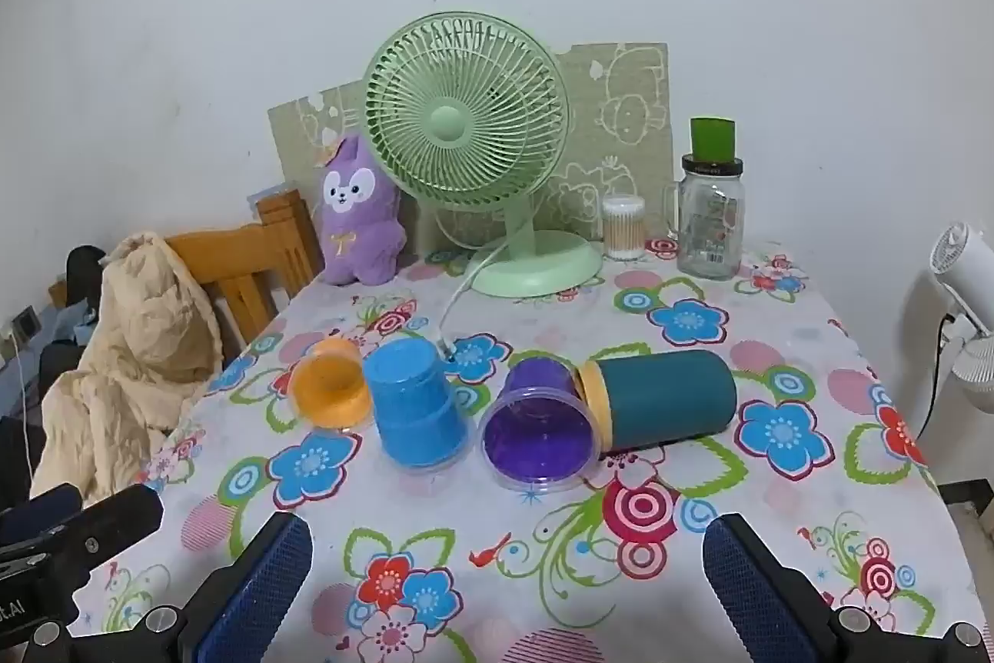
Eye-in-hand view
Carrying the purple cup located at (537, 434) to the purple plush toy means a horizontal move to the left in the frame.
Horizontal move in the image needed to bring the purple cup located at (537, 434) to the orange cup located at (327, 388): left.
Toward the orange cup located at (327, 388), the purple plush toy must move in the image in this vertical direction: down.
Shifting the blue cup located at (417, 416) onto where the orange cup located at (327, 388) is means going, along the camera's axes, 107 millimeters left, 17 millimeters up and 107 millimeters forward.
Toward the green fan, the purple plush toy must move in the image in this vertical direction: up.
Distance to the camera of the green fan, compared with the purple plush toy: closer.
